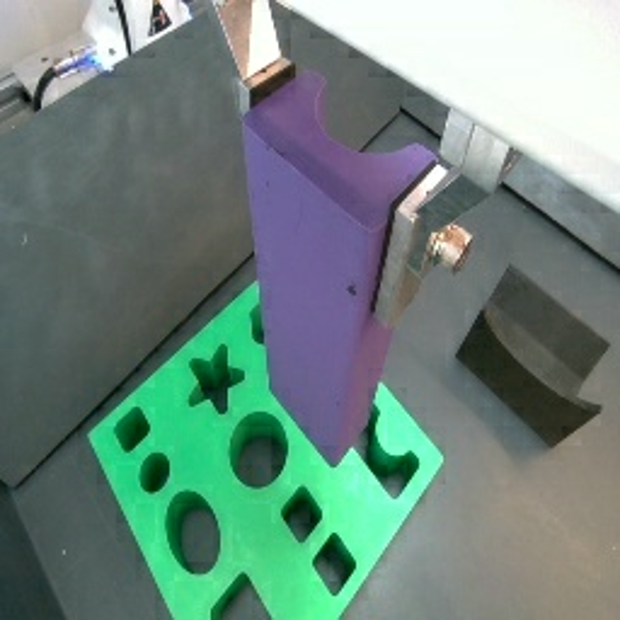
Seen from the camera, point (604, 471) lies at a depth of 38.5 centimeters.
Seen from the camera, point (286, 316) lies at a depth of 17.7 centimeters.
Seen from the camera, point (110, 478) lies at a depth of 32.4 centimeters.
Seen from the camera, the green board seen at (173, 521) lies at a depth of 33.0 centimeters.
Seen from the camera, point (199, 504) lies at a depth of 35.3 centimeters.
